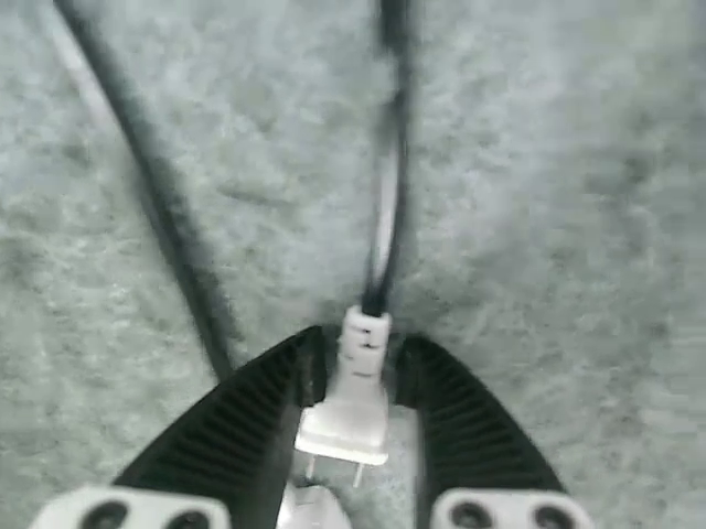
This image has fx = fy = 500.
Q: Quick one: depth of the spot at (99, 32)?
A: 8.1cm.
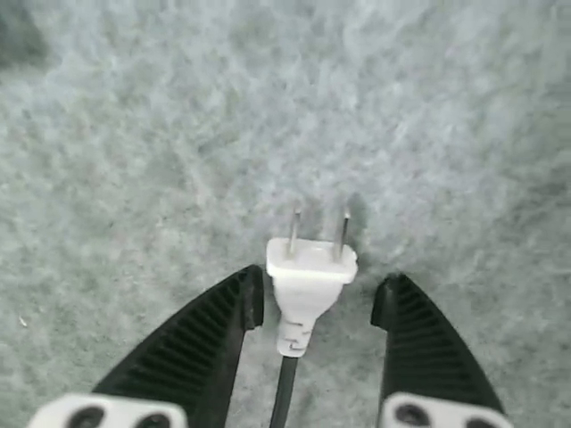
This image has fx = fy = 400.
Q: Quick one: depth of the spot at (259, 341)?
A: 13.4cm.
